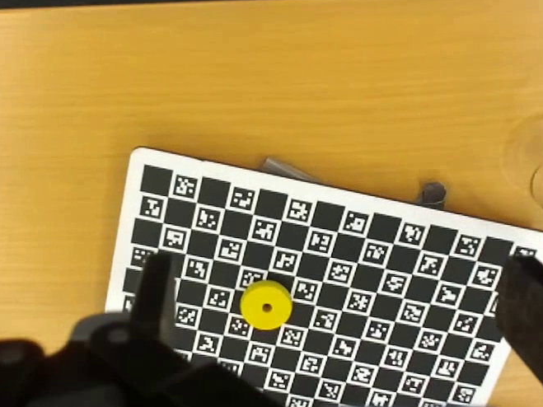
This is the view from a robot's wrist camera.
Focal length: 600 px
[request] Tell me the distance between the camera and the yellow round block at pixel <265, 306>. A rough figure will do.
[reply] The camera is 437 millimetres from the yellow round block at pixel <265, 306>.
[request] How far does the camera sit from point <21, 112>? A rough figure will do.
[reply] 404 millimetres.
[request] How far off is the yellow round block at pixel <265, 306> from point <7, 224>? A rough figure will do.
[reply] About 197 millimetres apart.
